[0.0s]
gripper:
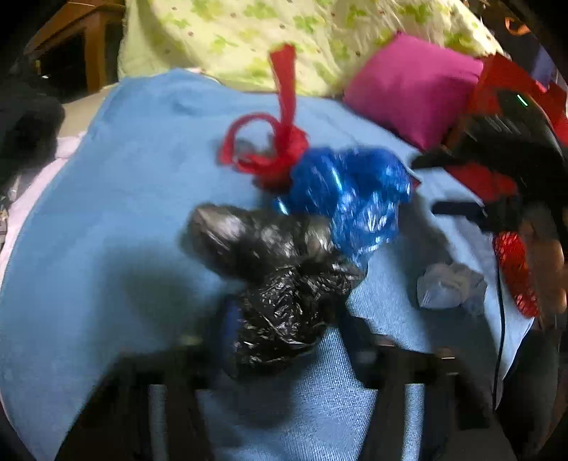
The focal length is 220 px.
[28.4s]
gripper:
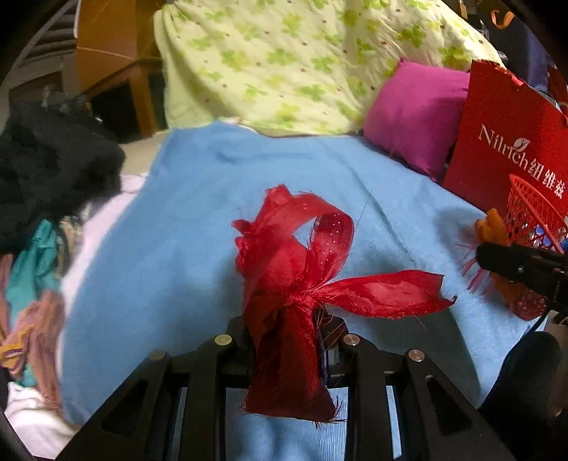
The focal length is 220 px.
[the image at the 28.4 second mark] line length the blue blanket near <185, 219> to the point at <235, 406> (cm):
31.1
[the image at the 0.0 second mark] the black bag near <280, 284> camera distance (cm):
9.6
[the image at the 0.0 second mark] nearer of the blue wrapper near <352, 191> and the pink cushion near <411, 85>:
blue wrapper
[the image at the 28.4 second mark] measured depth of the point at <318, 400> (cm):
7.0
